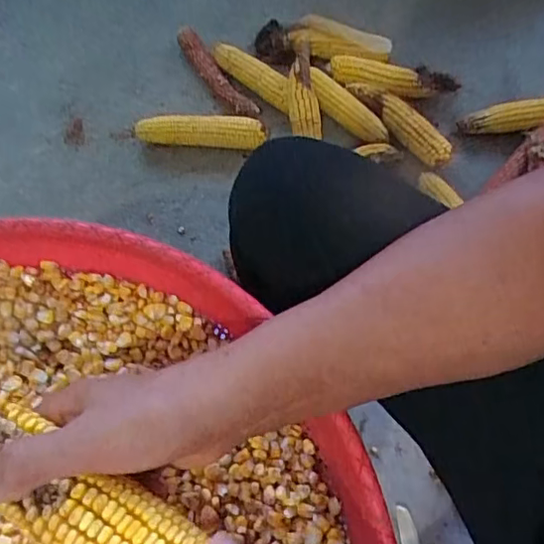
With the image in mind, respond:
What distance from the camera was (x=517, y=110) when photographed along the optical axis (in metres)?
0.940

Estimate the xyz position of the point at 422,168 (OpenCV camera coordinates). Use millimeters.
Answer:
(239, -165, 894)

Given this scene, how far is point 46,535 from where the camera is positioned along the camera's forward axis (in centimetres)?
26.0

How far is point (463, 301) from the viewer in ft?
0.959

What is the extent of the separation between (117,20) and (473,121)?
628 millimetres

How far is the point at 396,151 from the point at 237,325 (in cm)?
60.8

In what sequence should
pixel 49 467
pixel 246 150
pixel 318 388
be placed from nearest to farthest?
pixel 49 467, pixel 318 388, pixel 246 150

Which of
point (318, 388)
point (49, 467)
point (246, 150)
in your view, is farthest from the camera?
point (246, 150)

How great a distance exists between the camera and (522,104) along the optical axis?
94.3 cm

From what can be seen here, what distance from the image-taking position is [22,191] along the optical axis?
0.896 m

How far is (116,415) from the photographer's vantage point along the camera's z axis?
0.874 feet

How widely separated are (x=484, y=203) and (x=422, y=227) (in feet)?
0.119

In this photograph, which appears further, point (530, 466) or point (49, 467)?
point (530, 466)

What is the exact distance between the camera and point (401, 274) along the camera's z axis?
0.301m

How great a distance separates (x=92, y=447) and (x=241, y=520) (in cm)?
13.2

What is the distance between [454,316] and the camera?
0.293m

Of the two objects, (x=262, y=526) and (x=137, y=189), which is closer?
(x=262, y=526)

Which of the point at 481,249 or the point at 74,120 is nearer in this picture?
the point at 481,249

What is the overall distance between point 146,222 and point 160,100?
8.25 inches

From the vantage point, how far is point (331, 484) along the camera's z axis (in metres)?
0.354

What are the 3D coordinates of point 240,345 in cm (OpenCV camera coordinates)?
(-1.6, 3.8, 29.2)

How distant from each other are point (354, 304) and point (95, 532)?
0.165 m

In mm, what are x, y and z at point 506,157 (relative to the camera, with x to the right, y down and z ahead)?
(390, -190, 935)
